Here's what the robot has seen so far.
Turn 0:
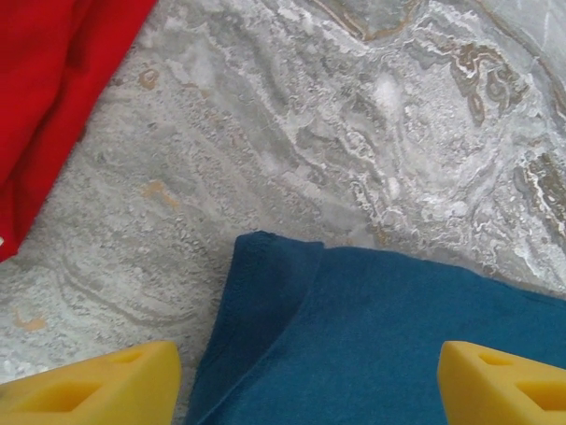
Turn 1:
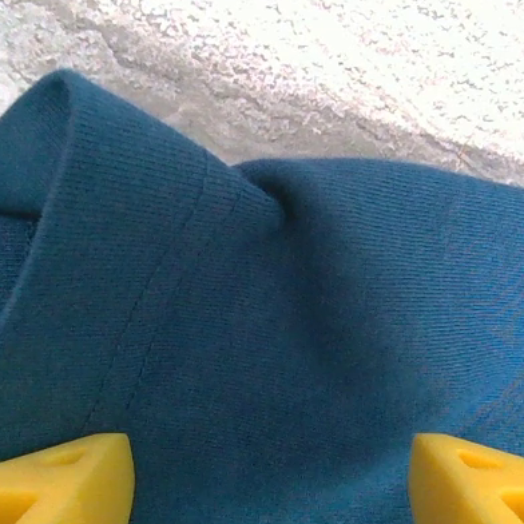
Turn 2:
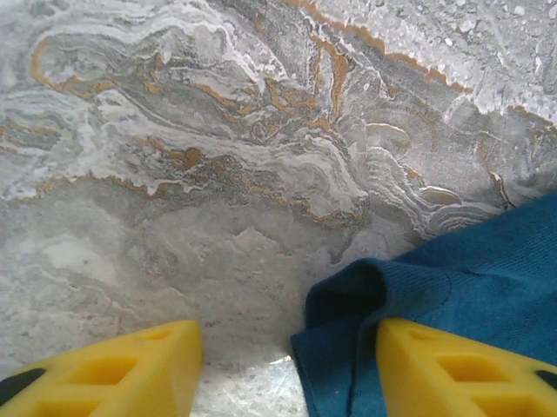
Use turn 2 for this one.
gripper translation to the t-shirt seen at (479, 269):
right 57 millimeters, up 12 millimeters and forward 15 millimeters
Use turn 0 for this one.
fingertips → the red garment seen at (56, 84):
119 millimeters
